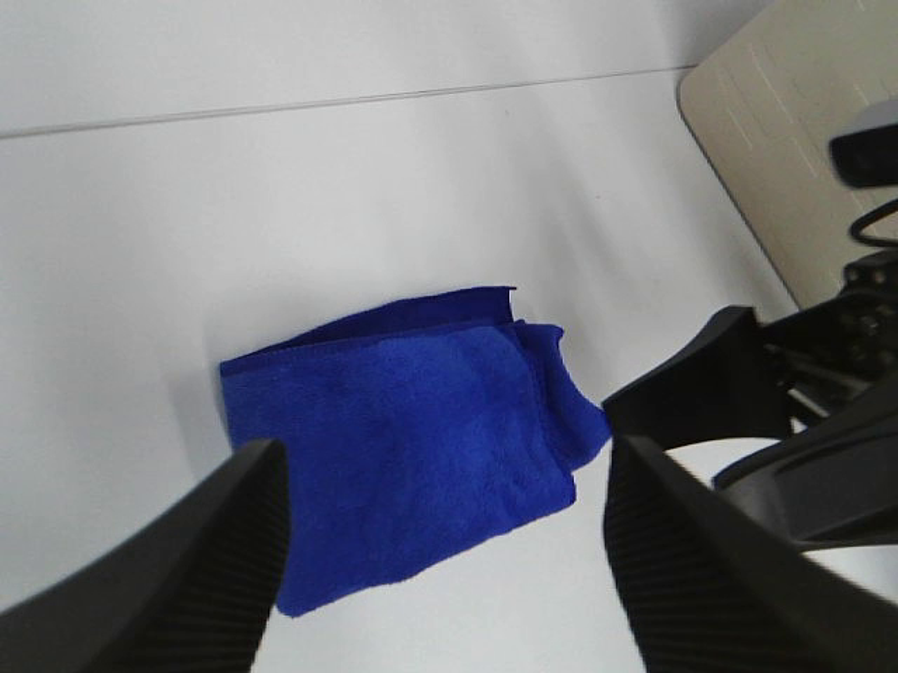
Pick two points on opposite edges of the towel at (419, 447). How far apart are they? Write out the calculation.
True size: about 12.5 cm
Opposite edges: (372, 310), (455, 552)
Size in pixels = sqrt((455 - 372)^2 + (552 - 310)^2) = 256 px
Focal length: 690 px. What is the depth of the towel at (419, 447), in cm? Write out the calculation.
Depth = focal length * true size / size in pixels = 690 * 12.5 / 256 = 33.7 cm
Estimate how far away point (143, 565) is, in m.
0.079
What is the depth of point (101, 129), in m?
0.320
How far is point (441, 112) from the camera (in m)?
0.420
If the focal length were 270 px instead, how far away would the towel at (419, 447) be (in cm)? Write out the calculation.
Depth = focal length * true size / size in pixels = 270 * 12.5 / 256 = 13.2 cm
